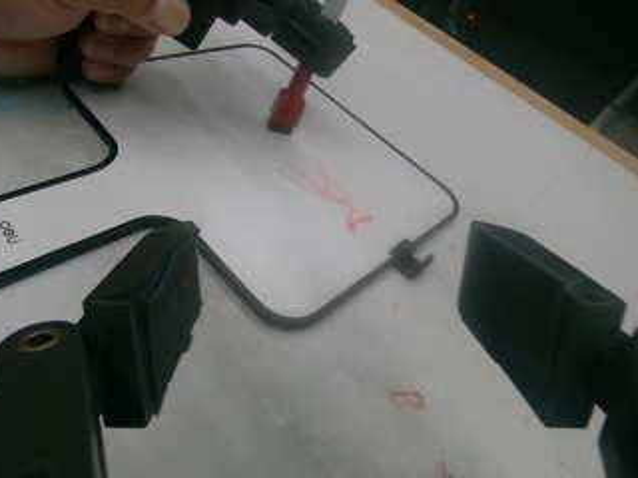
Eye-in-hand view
**Question:** distance from camera to the little black clip seen at <411, 259>?
1. 103 mm
2. 226 mm
3. 496 mm
**Answer:** 2

**Question:** i need the depth for the surface at <519, 411>
1. 193 mm
2. 93 mm
3. 45 mm
**Answer:** 1

**Question:** i need the depth for the surface at <479, 188>
1. 467 mm
2. 303 mm
**Answer:** 2

**Question:** How long would a straight line from the little black clip seen at <411, 259> to the surface at <90, 58> be?
1. 597 mm
2. 111 mm
3. 341 mm
4. 194 mm
**Answer:** 4

**Question:** Please compute the straight-line distance between the surface at <619, 421> and the surface at <615, 114>.
1. 1709 mm
2. 8177 mm
3. 3738 mm
4. 781 mm
**Answer:** 1

**Question:** Distance of the surface at <519, 411> relative to the surface at <66, 62>?
1. 281 mm
2. 510 mm
3. 1690 mm
4. 929 mm
**Answer:** 1

**Question:** Tell me how far into the scene the surface at <90, 58> sits, measured from the camera.
1. 215 mm
2. 141 mm
**Answer:** 1

